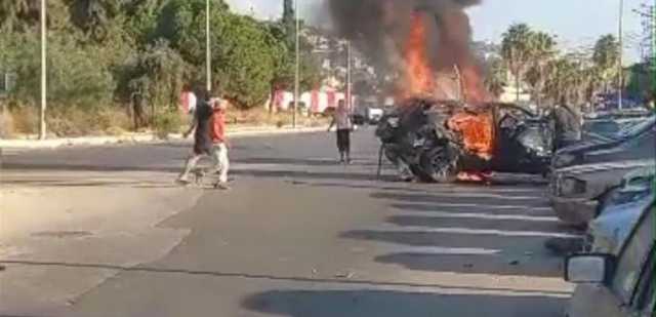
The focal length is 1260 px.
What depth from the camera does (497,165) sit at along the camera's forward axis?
2241cm

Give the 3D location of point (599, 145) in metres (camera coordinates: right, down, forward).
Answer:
(3.62, -0.18, 16.81)

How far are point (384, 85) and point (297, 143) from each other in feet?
26.3

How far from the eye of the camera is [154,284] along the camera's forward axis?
10.1 meters

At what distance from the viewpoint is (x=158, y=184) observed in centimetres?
2134

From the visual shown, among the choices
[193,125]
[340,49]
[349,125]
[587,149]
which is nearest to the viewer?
[587,149]

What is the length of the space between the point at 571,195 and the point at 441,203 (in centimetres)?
498

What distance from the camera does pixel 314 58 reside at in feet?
245

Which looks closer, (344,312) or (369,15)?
(344,312)

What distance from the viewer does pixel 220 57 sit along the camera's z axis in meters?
63.3

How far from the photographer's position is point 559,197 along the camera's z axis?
13.6 metres

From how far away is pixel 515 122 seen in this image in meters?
22.6

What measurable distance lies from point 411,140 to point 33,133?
25.3m

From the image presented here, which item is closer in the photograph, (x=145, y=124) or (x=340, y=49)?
(x=340, y=49)

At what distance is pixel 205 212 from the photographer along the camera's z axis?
53.7 feet

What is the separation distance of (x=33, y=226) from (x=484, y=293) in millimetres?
6524

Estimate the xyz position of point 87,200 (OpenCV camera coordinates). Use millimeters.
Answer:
(-3416, 597, 17891)

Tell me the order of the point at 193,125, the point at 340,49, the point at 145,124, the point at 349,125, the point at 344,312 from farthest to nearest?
the point at 145,124 > the point at 340,49 > the point at 349,125 > the point at 193,125 > the point at 344,312

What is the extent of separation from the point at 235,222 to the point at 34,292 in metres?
5.63

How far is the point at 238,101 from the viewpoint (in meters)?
67.2

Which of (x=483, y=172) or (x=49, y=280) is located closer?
(x=49, y=280)

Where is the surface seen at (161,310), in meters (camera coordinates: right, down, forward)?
(-1.18, 1.08, 8.93)

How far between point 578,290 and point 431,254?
651cm
